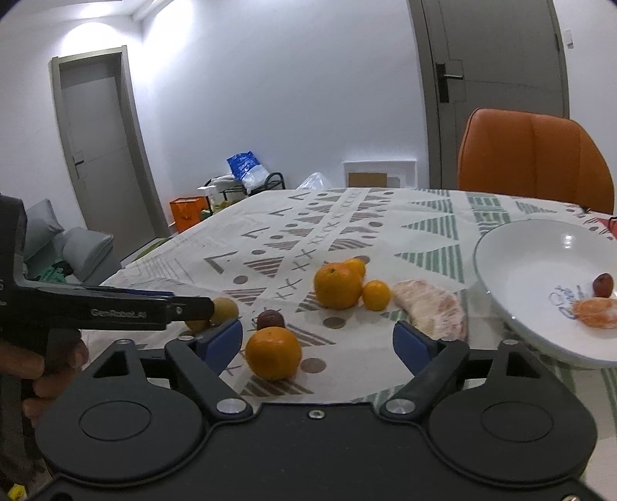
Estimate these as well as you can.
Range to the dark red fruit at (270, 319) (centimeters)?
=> Close to 21.9 cm.
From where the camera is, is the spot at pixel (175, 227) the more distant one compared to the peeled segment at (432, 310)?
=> Yep
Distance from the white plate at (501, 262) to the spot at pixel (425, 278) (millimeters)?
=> Just about 77 mm.
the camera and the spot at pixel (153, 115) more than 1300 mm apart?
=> Yep
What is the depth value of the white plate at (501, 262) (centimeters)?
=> Approximately 23.1 cm.
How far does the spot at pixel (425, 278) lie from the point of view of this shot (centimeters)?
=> 26.1 cm or so.
